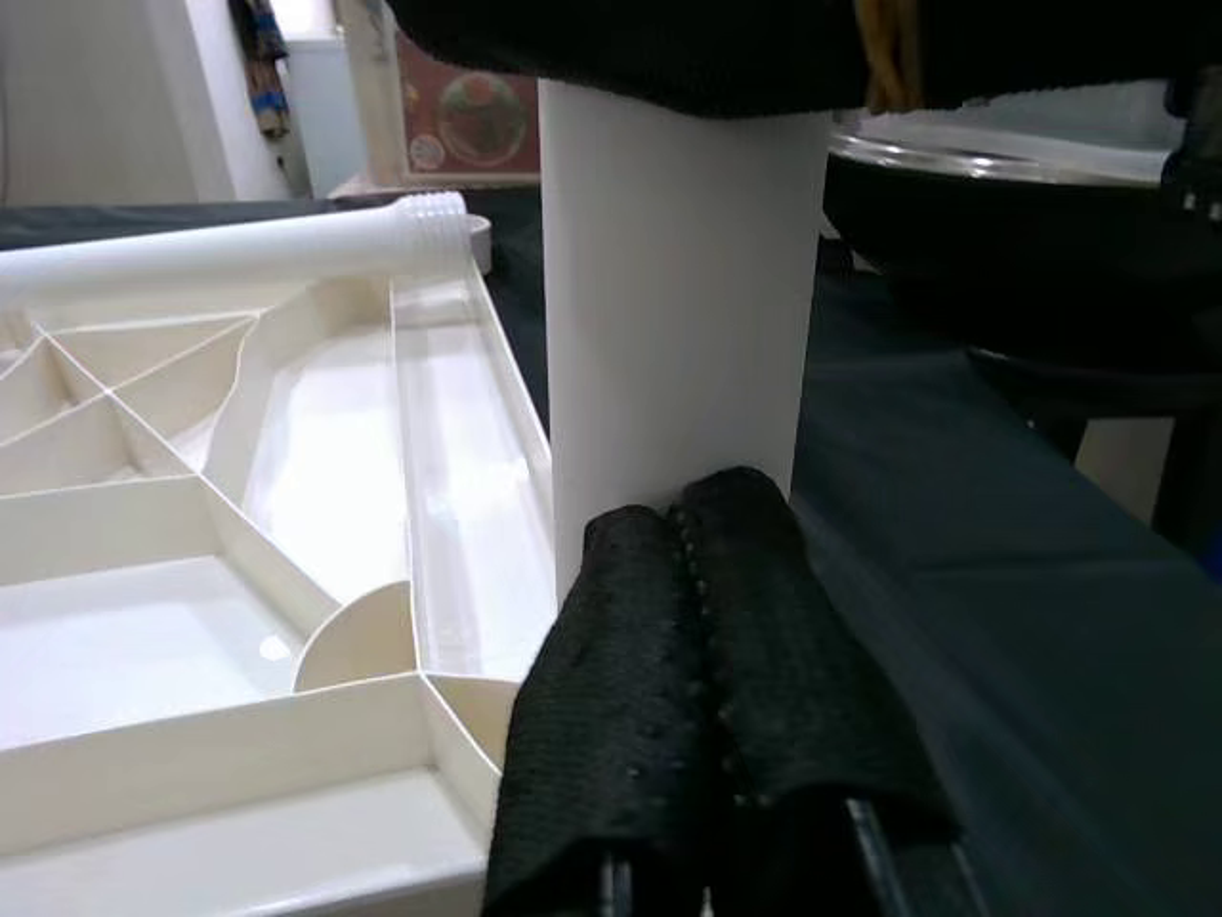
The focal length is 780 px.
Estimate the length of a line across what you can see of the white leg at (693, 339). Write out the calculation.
Actual size ~ 3.2 cm
Endpoints: (548, 339), (804, 339)
Size in the image = 804 - 548 = 256 px
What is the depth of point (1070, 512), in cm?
26.5
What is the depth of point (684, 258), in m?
0.087
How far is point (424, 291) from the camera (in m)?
0.428
